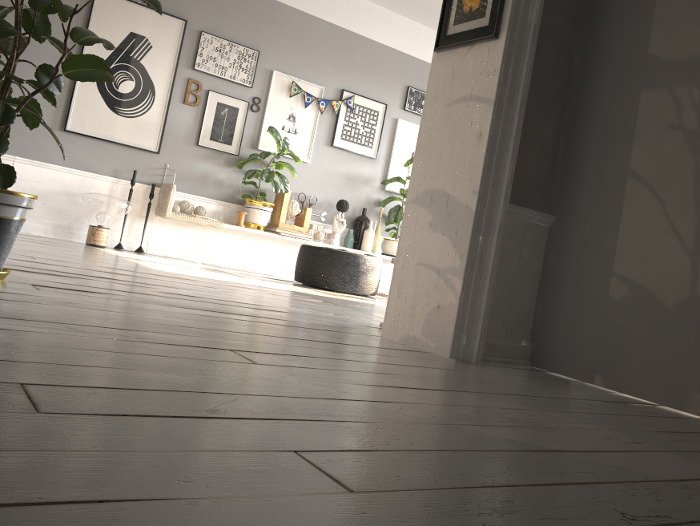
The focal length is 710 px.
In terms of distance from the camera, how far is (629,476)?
1.24m

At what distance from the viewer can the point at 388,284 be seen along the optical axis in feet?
25.7

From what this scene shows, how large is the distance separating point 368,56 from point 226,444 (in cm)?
686

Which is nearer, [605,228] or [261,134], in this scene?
[605,228]

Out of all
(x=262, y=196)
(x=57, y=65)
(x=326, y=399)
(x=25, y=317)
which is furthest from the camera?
(x=262, y=196)

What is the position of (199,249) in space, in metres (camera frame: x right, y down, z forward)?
(-1.39, -0.13, 6.64)

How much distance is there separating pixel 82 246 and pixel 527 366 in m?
3.92

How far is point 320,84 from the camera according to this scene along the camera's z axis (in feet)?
23.4

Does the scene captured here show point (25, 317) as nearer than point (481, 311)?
Yes

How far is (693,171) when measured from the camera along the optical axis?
7.57ft

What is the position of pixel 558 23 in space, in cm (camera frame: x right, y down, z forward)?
(82, -94, 272)

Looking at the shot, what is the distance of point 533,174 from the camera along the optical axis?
272cm

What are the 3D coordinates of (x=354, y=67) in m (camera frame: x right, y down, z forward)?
(0.04, -2.05, 7.32)

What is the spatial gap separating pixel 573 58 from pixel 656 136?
0.54 metres

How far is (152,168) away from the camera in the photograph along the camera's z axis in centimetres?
632

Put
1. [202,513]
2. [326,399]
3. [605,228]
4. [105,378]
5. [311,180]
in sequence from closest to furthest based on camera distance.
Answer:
[202,513] < [105,378] < [326,399] < [605,228] < [311,180]

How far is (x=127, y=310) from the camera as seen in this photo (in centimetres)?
221

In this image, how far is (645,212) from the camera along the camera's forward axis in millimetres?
2439

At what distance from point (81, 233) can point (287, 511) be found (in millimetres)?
5734

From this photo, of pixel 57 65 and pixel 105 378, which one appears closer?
pixel 105 378

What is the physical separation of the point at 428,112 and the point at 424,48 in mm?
5302

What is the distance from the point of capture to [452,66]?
2.74m

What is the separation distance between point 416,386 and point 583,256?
116 centimetres
